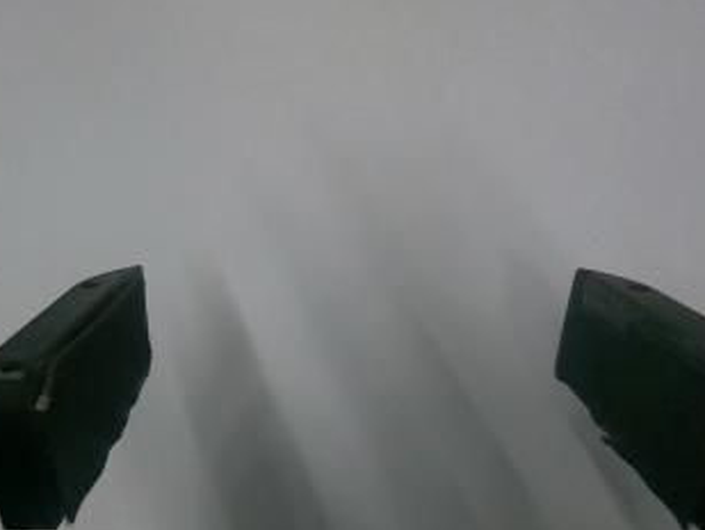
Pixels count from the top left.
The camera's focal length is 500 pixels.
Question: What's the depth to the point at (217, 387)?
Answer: 12.6 cm

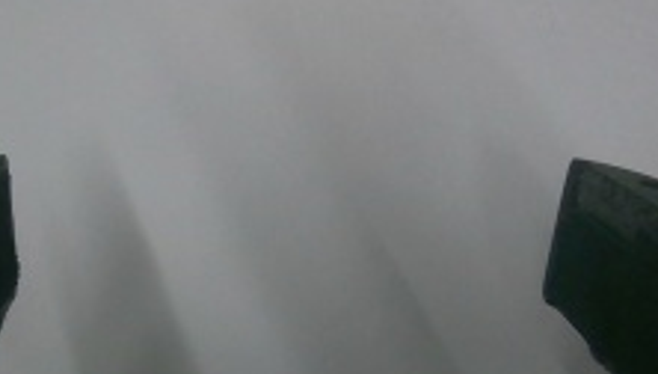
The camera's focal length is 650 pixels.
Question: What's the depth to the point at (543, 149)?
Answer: 15.0 cm

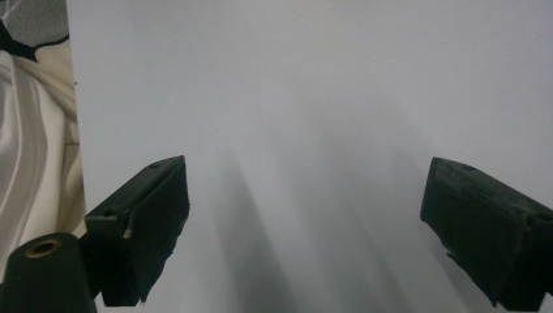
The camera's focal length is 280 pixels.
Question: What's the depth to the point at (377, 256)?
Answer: 12.3 cm

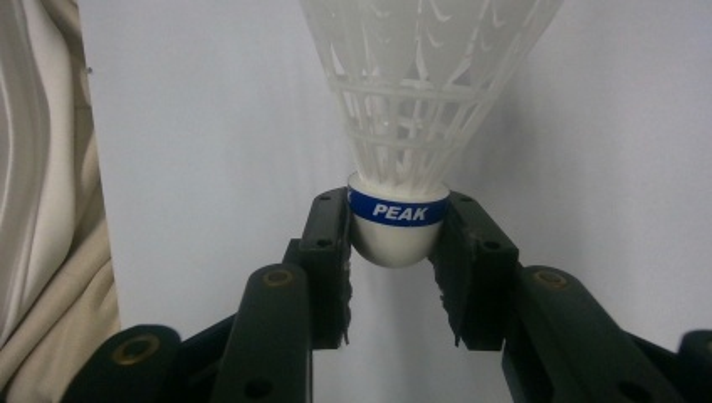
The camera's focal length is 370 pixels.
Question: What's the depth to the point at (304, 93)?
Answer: 15.2 cm

